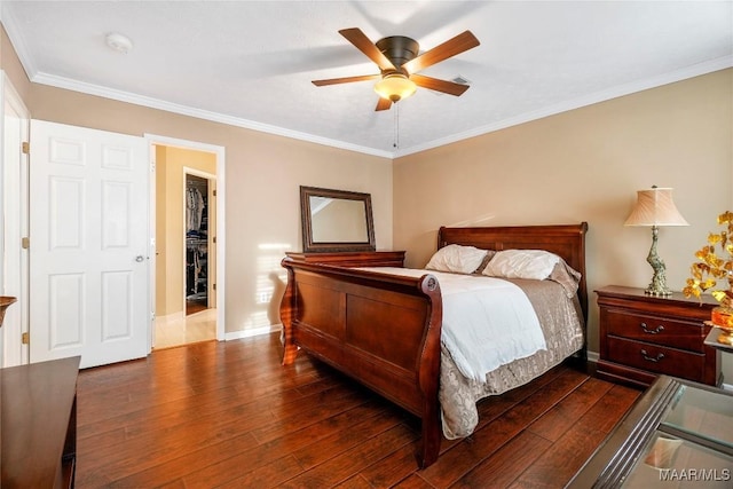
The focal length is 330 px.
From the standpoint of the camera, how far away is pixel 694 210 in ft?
8.52

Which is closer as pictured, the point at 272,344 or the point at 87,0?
the point at 87,0

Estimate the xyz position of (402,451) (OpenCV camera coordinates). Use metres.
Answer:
(0.19, 1.12, 1.79)

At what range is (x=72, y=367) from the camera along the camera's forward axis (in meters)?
1.31

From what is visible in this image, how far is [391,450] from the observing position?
180cm

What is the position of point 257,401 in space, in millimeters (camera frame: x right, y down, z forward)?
(-766, 1099, 2328)

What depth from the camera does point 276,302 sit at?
4133 millimetres

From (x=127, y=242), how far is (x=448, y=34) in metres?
3.21

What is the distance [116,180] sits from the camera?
303 centimetres

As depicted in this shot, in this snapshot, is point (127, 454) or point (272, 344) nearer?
point (127, 454)

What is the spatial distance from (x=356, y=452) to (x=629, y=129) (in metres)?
3.36

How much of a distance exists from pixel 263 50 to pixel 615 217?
10.7 feet

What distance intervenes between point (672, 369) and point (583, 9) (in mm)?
2482

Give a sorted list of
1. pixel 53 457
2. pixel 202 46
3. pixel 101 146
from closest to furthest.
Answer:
pixel 53 457 < pixel 202 46 < pixel 101 146

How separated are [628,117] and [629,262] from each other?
128 cm

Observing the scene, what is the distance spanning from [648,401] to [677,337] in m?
1.51

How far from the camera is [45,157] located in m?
2.70

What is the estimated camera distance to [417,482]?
1.57 m

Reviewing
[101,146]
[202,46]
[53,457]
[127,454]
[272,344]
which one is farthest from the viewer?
[272,344]

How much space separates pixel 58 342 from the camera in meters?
2.77

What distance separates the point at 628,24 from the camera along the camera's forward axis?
6.86 ft

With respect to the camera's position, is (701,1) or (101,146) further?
(101,146)

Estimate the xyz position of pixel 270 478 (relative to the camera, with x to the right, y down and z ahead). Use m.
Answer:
(-0.46, 1.12, 1.59)
